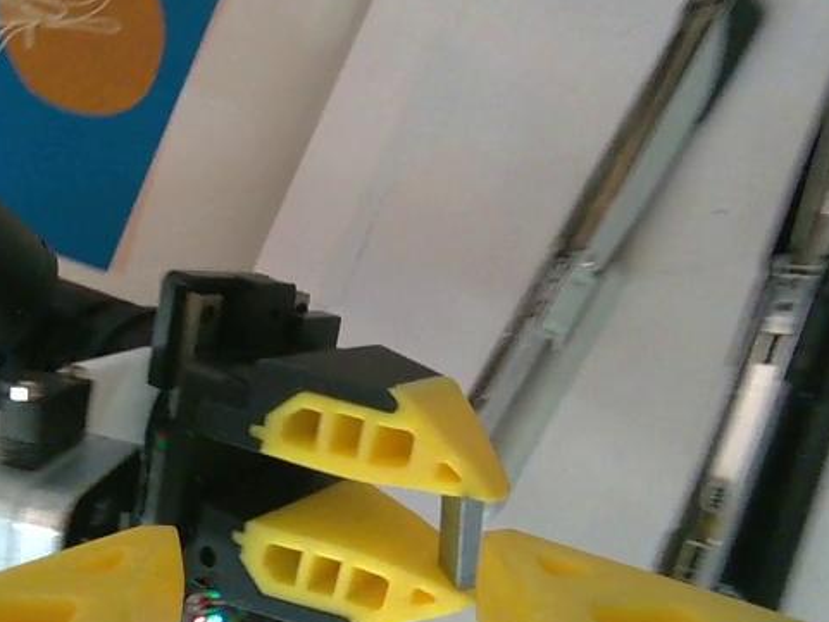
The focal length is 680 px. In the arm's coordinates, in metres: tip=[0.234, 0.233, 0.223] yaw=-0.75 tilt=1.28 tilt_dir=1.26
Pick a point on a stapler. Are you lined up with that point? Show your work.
Stapler: pixel (783, 333)
Going straight down, the gripper lands: right of the image
Error right in the image ≈ 0.009 m, after correcting for the viewing angle (in raw pixels, the point is left of the landing spot)
Error up in the image ≈ 0.102 m
Image right, in the arm's axes = (cos(yaw), sin(yaw)) = (cos(-0.75), sin(-0.75)) = (0.732, -0.682)
Image up, in the arm's axes = (-sin(yaw), cos(yaw)) = (0.682, 0.732)
Move = error right × image right + error up × image up = 0.009 × (0.732, -0.682) + 0.102 × (0.682, 0.732) = (0.076, 0.069) m
Goal = tip + move = (0.234, 0.233) + (0.076, 0.069) = (0.310, 0.302) m
Distance to move = √(0.076² + 0.069²) = 0.103 m
Lined up (within 0.02 m)? 0.103 ≥ 0.02, so no
